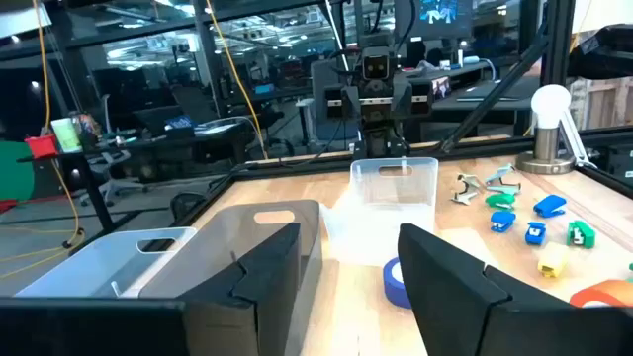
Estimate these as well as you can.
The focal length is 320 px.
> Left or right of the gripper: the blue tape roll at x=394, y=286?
Right.
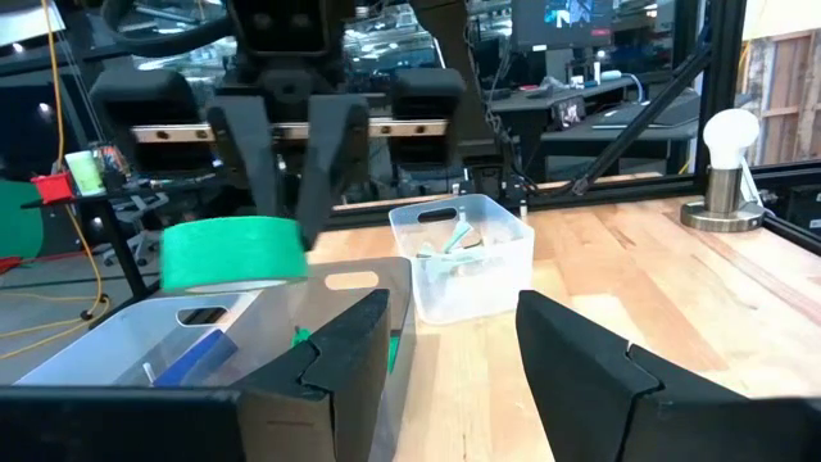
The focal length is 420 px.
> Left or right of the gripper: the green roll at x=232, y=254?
Left.
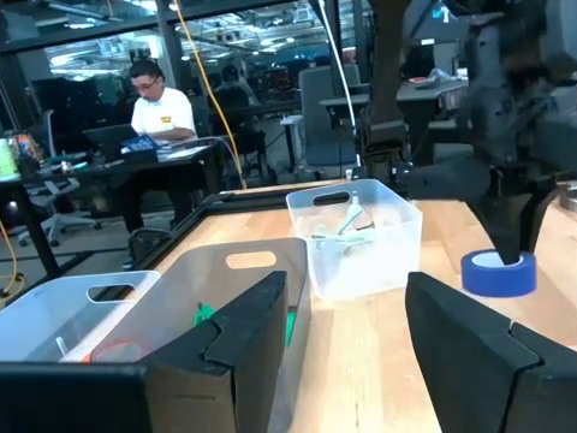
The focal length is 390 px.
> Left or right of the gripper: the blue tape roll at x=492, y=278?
Right.
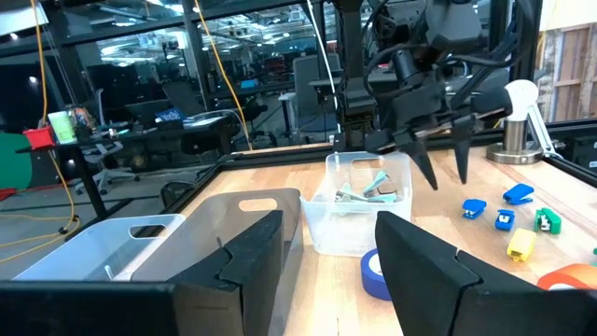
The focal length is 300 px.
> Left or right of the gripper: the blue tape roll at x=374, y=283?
Right.
